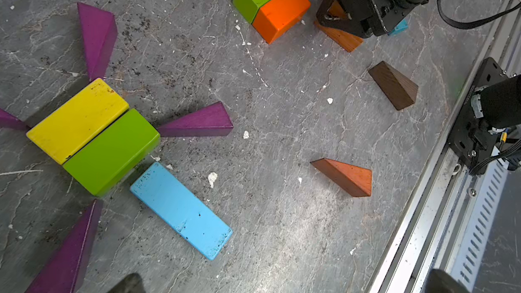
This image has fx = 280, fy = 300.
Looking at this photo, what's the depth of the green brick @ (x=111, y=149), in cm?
20.8 cm
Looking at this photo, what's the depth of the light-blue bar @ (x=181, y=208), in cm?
23.0 cm
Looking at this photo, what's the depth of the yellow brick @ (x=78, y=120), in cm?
20.4 cm
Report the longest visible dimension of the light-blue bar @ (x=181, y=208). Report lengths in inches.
3.4 in
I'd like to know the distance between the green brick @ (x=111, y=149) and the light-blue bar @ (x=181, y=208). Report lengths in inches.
2.6 in
